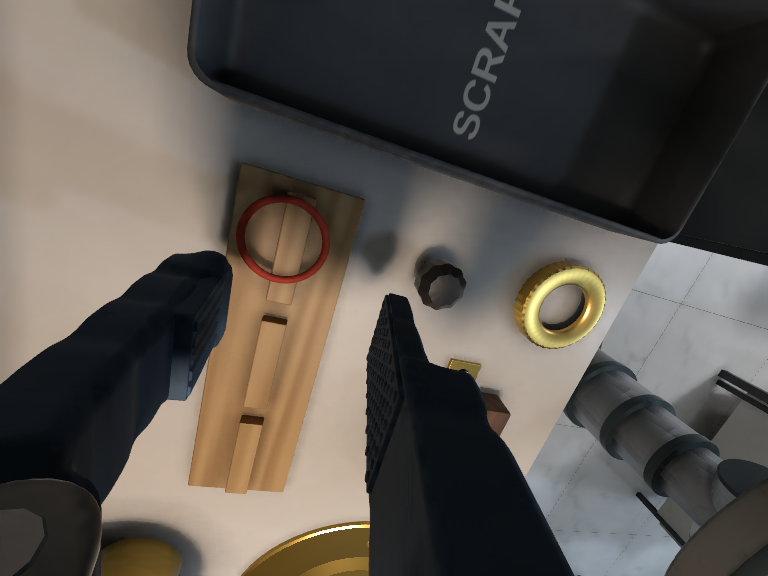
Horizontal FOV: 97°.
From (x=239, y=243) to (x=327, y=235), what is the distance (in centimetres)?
4.3

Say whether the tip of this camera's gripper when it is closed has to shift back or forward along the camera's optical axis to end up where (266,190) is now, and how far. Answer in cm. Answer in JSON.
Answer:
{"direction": "forward", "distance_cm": 2.7}

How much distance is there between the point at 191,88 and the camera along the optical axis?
0.155 metres

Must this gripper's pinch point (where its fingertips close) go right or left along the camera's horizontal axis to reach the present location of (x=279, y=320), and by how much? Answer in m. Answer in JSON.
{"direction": "left", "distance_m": 0.056}

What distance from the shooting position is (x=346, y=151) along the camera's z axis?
0.175 meters

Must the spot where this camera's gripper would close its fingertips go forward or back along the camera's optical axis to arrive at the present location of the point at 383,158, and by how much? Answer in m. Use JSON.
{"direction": "forward", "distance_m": 0.035}

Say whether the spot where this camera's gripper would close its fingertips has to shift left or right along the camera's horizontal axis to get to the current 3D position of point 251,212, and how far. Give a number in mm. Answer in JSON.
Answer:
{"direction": "left", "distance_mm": 60}

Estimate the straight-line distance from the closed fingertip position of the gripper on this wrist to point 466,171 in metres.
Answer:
0.079

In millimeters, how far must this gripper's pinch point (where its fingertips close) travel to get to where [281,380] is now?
100

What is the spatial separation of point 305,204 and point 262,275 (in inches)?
1.69

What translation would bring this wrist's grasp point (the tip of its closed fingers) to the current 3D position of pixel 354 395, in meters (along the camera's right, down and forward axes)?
(-0.016, 0.057, 0.086)

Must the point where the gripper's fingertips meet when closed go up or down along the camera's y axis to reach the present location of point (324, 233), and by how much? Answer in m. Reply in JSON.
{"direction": "up", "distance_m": 0.044}

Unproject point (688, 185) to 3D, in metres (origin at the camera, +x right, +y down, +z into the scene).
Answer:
(0.160, -0.054, 0.177)

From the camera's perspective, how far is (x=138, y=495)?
231 millimetres

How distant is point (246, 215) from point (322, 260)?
0.042 m

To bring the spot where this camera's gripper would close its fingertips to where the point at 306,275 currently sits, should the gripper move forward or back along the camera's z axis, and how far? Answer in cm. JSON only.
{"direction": "forward", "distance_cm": 3.3}

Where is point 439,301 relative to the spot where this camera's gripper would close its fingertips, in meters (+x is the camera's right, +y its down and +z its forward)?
(0.034, -0.009, 0.040)

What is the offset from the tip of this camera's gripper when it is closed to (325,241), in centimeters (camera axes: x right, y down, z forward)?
(-2.6, -4.0, 2.9)

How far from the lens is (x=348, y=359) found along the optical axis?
219 mm

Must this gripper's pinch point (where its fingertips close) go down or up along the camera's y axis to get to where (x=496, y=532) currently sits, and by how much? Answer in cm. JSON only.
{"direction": "down", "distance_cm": 1.9}
